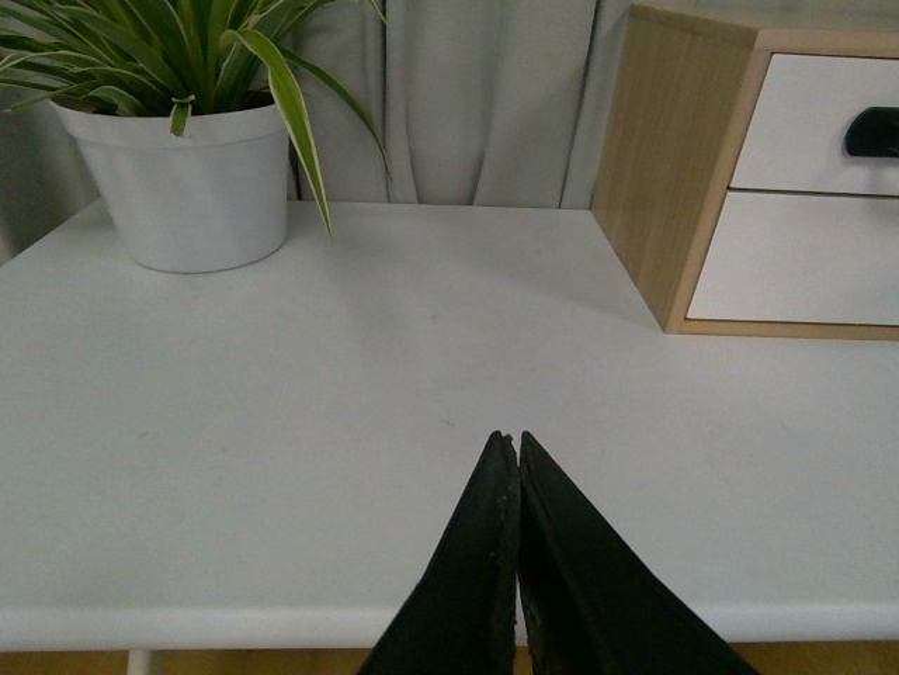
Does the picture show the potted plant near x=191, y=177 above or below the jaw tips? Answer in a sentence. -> In the picture, the potted plant near x=191, y=177 is above the jaw tips.
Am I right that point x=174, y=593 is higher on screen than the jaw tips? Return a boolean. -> False.
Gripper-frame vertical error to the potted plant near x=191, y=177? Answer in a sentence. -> For the arm to point straight at the potted plant near x=191, y=177, its up/down shift in the gripper's frame is 3.5 centimeters down.
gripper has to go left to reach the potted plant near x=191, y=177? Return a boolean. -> True
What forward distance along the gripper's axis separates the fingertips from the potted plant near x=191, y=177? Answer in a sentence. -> Ignoring sideways offset, the potted plant near x=191, y=177 is ahead of the fingertips along the tool axis by 35.5 centimeters.
